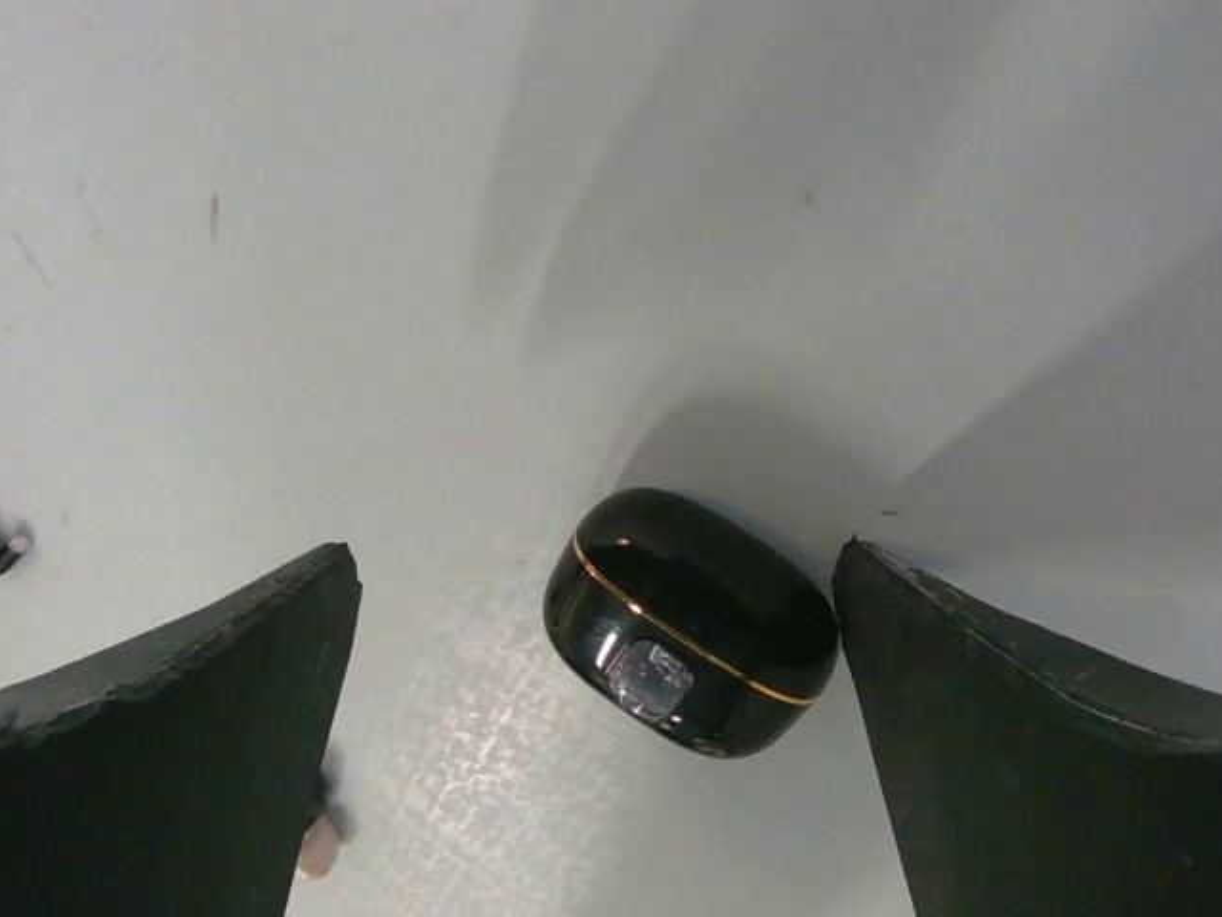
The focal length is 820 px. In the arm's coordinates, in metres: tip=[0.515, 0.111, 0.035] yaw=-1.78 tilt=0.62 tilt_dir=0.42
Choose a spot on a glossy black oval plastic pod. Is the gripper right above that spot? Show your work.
Glossy black oval plastic pod: at (690, 621)
Going straight down, the gripper lands at: (596, 556)
Gap right in the image ≈ 0.020 m
Gap up in the image ≈ -0.004 m
Image right, in the arm's axes = (cos(yaw), sin(yaw)) = (cos(-1.78), sin(-1.78)) = (-0.208, -0.978)
Image up, in the arm's axes = (-sin(yaw), cos(yaw)) = (0.978, -0.208)
Move = gap right · image right + gap up · image up = 0.020 · (-0.208, -0.978) + (-0.004) · (0.978, -0.208) = (-0.008, -0.019) m
Goal = tip + move = (0.515, 0.111) + (-0.008, -0.019) = (0.507, 0.092) m
Distance to move = √((-0.008)² + (-0.019)²) = 0.021 m
Lined up (within 0.02 m)? 0.021 ≥ 0.02, so no
